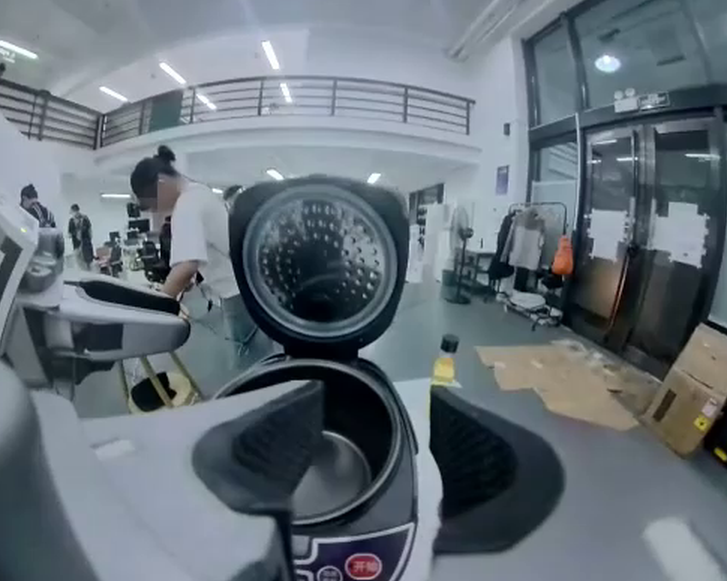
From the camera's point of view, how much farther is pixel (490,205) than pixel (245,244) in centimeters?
295 centimetres behind.
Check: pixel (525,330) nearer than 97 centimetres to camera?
No.
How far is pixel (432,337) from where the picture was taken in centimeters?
That's 226 centimetres.
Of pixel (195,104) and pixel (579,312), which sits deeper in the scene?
Pixel (195,104) is deeper.
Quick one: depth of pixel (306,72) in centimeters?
282 centimetres or so.
